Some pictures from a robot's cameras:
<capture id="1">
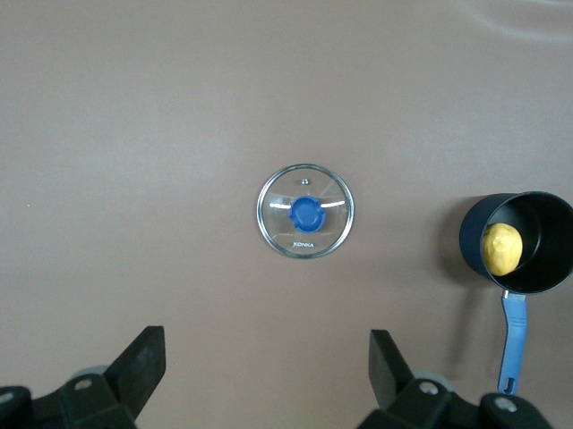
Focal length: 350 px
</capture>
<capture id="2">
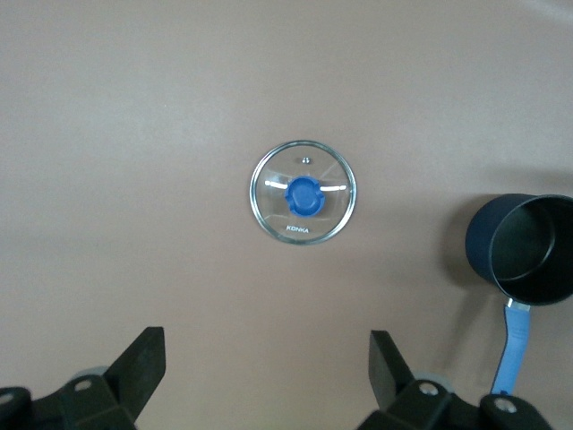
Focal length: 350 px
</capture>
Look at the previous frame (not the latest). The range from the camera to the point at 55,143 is 61.3 centimeters.
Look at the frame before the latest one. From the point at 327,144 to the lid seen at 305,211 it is 13.9 centimeters.
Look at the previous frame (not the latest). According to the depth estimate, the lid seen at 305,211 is 56.9 centimeters from the camera.
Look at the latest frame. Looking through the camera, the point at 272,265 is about 59.3 centimeters away.
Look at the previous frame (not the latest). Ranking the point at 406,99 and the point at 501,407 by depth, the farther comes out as the point at 406,99.
